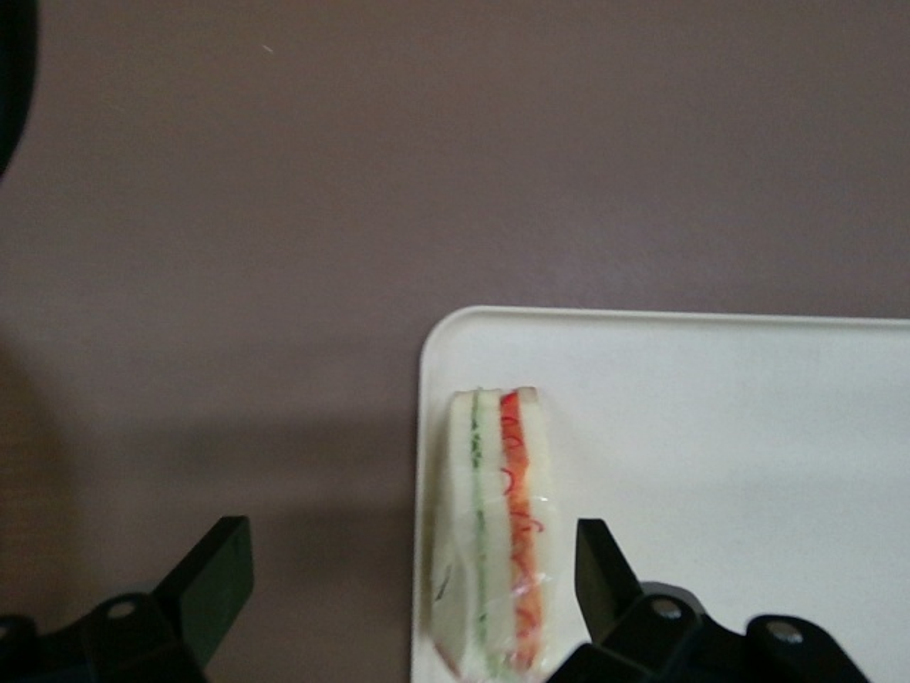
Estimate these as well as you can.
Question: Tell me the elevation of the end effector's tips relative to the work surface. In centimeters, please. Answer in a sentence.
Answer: To bring its tips level with the work surface, the hand must descend 15.3 centimetres.

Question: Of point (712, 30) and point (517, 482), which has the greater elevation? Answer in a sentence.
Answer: The one that's higher is point (517, 482).

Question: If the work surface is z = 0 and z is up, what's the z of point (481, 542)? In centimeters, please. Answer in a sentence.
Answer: Relative to the work surface, the height of point (481, 542) is 6.0 centimetres.

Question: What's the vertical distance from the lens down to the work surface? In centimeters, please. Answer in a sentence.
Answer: The camera is 31.8 centimetres above the work surface.

